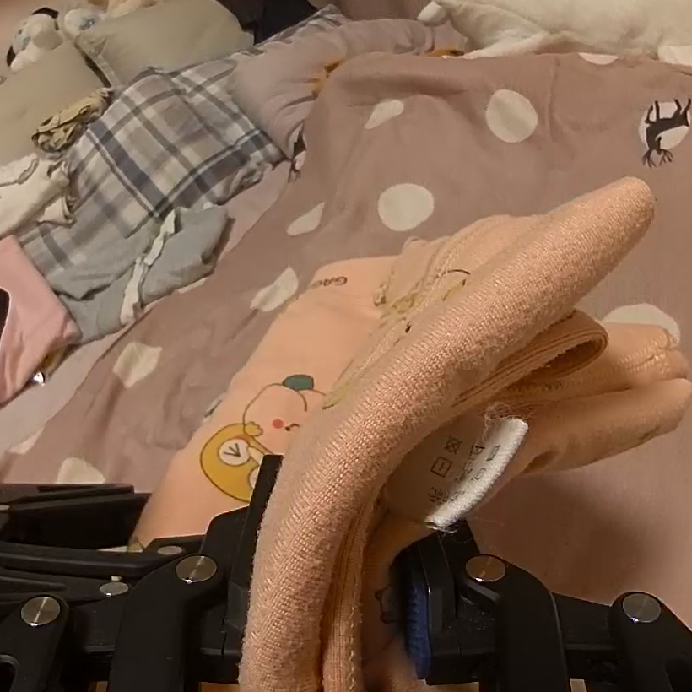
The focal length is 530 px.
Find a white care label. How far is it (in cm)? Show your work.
Position in the image: (445, 478)
Opposite edges: (406, 517), (505, 418)
Apparent span = sqrt((505 - 406)^2 + (517 - 418)^2) = 140 px
Actual span ≈ 2.4 cm
Depth = focal length * actual span / apparent span = 530 * 2.4 / 140 = 9.1 cm
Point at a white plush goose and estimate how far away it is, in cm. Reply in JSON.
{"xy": [561, 2], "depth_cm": 57.1}
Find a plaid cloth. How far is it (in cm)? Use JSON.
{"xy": [172, 143], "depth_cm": 83.1}
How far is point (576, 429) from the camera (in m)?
0.11
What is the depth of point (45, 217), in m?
0.73
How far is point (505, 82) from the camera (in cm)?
57.4
